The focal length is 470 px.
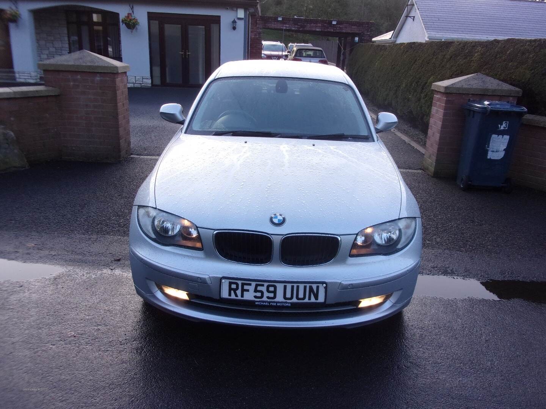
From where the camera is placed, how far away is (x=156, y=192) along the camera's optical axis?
289cm

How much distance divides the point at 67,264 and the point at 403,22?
31857mm

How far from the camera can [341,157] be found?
3.39 meters

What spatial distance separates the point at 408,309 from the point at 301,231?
132cm

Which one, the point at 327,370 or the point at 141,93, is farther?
the point at 141,93

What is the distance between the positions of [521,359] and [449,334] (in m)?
0.43

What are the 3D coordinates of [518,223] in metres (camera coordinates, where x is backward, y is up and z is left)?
(-5.29, -0.22, -2.77)

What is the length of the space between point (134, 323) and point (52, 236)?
5.85ft

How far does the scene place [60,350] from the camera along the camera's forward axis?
2.73 meters

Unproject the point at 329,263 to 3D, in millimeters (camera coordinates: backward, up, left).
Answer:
(-2566, -322, -310)

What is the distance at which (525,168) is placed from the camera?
6.66 m

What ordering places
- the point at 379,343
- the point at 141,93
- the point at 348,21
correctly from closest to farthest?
the point at 379,343 < the point at 141,93 < the point at 348,21

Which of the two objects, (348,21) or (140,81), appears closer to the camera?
(140,81)

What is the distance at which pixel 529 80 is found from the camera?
6.98 m

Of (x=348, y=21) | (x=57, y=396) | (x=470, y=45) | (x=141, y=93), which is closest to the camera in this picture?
(x=57, y=396)

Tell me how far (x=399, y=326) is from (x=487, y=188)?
406 centimetres

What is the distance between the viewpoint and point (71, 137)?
22.1 ft

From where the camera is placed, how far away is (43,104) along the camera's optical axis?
6445 millimetres

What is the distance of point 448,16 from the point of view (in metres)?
26.8

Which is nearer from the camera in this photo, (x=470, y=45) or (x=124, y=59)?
(x=470, y=45)

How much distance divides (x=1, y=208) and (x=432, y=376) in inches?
178

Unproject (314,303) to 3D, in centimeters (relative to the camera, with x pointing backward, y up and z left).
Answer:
(-252, -53, -23)

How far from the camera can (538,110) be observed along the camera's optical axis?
22.5ft
